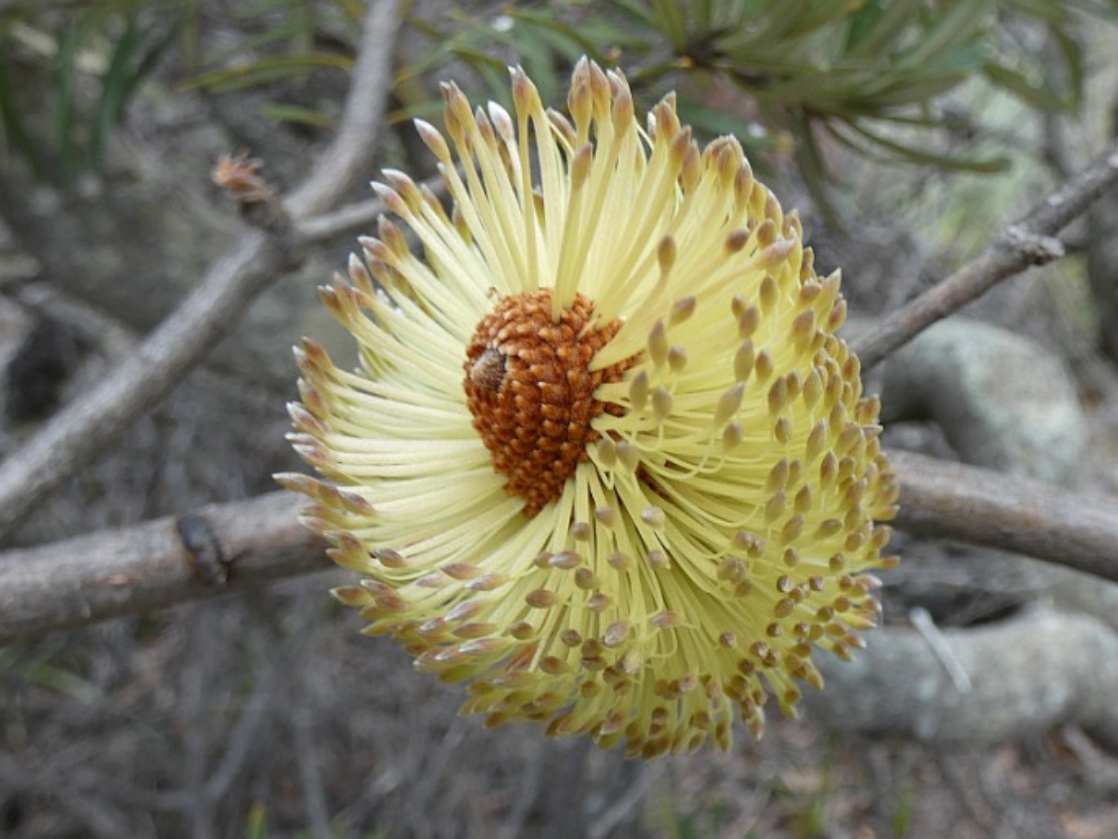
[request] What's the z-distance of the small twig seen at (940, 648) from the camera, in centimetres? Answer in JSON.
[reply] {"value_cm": 65.3}
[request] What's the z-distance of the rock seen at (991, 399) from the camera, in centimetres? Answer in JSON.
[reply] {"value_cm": 82.9}
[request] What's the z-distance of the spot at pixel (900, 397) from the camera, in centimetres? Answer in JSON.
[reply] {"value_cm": 87.5}
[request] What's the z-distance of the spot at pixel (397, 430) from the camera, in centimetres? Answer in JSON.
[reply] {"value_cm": 44.5}
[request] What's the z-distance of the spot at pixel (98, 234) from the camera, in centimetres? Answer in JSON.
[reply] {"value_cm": 81.7}
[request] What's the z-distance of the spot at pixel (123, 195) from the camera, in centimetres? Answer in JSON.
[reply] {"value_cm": 82.9}
